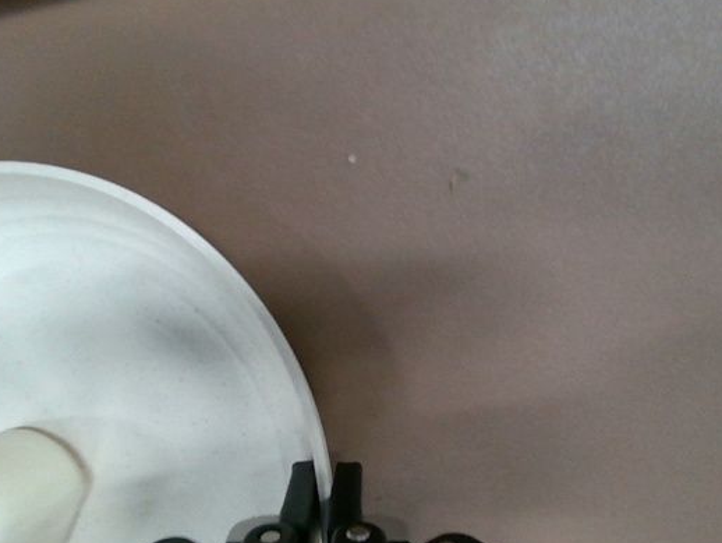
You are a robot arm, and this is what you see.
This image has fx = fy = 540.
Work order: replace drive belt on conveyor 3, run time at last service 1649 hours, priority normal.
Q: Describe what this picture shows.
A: A gripper holds the edge of a round white dish with a pale, rounded object in it, above a plain brownish surface.
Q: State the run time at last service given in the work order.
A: The run time at last service was 1649 hours.
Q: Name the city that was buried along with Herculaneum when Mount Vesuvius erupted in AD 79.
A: Pompeii was buried along with Herculaneum in that eruption.
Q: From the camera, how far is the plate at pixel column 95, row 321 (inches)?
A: 6.7 inches
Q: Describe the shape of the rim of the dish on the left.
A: Curved, like a circle
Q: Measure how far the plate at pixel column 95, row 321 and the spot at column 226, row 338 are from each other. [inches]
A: 1.7 inches
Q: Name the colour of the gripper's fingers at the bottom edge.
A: Black
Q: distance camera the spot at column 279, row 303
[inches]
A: 6.5 inches
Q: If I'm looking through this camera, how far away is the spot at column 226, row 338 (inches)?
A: 6.4 inches
